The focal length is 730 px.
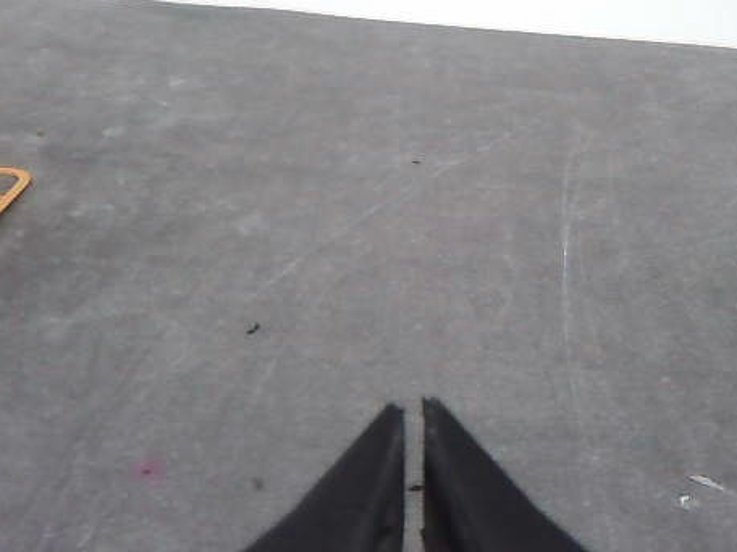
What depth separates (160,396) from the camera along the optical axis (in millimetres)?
280

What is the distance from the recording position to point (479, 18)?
2.213 feet

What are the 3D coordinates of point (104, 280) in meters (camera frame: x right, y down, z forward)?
(-0.117, 0.002, 0.335)

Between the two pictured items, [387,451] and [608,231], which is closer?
[387,451]

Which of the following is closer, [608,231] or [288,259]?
[288,259]

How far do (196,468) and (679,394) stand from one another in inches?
7.44

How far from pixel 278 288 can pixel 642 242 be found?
19.6 centimetres

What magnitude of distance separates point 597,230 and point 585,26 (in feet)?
1.177

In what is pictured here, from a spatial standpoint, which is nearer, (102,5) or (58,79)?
(58,79)

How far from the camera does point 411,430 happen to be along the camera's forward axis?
114mm

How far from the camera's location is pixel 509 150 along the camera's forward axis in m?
0.469

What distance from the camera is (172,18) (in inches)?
25.14

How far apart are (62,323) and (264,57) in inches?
13.09

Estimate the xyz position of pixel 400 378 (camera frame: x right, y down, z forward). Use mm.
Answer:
(13, 41, 293)

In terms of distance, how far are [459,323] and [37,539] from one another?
0.177 meters

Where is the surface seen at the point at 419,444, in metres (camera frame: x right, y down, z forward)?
(0.008, 0.025, 0.108)

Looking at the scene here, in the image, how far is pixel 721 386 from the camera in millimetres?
297

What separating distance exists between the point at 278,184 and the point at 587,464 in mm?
234

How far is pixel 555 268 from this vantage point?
1.185 feet

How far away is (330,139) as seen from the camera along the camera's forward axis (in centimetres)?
46.7

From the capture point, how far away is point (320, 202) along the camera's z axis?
0.401 m

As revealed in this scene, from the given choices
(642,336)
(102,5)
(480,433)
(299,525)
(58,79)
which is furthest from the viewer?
(102,5)

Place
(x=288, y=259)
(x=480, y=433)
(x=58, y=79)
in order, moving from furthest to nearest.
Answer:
(x=58, y=79)
(x=288, y=259)
(x=480, y=433)
